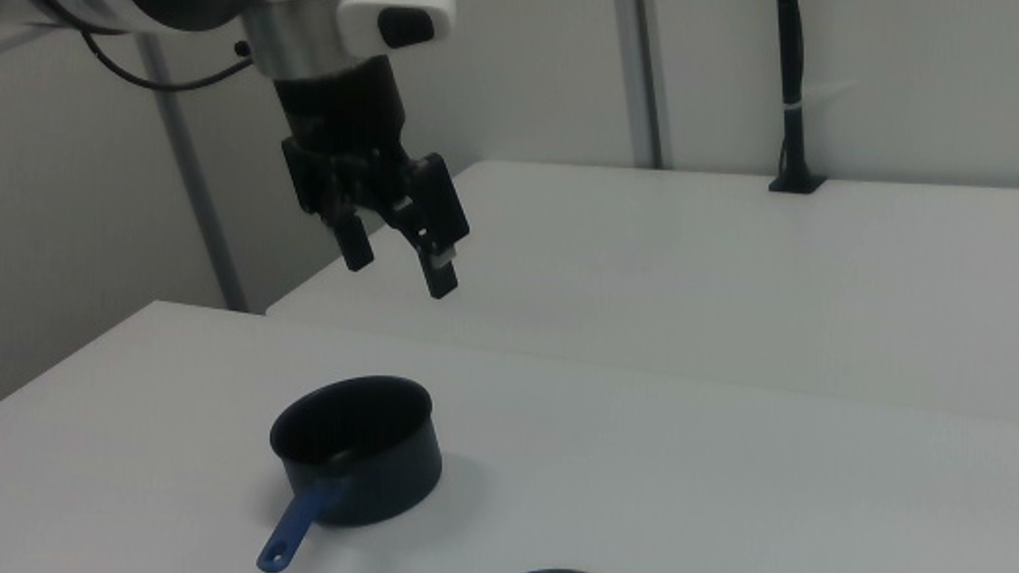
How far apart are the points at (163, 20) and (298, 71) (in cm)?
10.7
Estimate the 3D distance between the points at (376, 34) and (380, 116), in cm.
5.6
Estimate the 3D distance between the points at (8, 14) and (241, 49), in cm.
13.3
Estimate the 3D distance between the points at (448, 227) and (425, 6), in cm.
14.2
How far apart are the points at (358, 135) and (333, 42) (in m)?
0.06
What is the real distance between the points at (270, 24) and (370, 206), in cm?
14.3
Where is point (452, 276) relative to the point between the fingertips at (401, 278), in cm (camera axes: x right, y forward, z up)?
4.3, -3.8, -0.3
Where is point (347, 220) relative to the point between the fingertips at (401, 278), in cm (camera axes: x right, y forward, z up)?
-4.0, 0.2, 4.3
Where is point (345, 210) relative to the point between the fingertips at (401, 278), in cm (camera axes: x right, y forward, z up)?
-4.1, -0.1, 5.0
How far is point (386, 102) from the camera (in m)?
0.77
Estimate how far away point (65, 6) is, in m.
0.65
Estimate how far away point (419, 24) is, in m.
0.73
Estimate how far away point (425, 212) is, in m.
0.78
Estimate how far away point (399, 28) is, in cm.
72.7
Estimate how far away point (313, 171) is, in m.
0.85
